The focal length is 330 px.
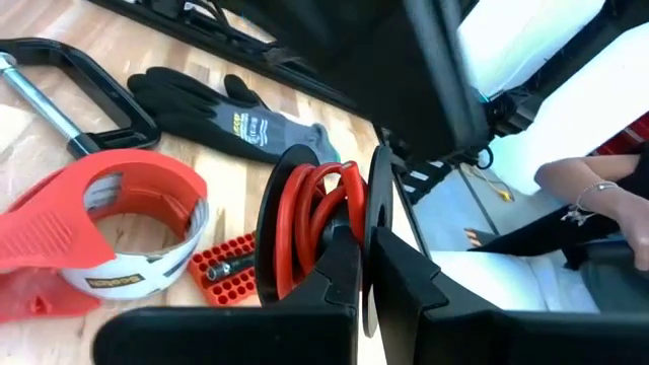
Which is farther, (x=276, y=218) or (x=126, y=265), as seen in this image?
(x=126, y=265)

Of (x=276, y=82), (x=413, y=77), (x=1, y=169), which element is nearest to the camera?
(x=413, y=77)

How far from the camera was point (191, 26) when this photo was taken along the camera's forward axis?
455 millimetres

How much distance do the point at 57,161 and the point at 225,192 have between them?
13.0 centimetres

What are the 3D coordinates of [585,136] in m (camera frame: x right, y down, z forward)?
(2.211, -0.424, 2.783)

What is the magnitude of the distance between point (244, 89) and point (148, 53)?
0.122 meters

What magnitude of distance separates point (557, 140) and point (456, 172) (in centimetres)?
100.0

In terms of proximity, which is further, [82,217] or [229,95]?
[229,95]

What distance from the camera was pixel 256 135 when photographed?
1.233 ft

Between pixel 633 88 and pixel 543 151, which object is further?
pixel 543 151

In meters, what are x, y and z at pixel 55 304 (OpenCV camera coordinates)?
(-0.159, 0.069, 0.190)

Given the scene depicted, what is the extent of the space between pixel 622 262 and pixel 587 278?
0.213 feet

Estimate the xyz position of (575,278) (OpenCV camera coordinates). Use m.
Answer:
(0.510, 0.190, 0.668)

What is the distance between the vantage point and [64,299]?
0.193m

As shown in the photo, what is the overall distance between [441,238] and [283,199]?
194.2cm

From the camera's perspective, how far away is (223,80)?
1.358ft

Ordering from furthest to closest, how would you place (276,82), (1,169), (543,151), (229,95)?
1. (543,151)
2. (276,82)
3. (229,95)
4. (1,169)

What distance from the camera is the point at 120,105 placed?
303mm

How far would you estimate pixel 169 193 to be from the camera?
241mm

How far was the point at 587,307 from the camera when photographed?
60.8 cm

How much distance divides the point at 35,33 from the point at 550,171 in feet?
2.649

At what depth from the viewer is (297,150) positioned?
135 millimetres

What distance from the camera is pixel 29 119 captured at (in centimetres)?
26.1
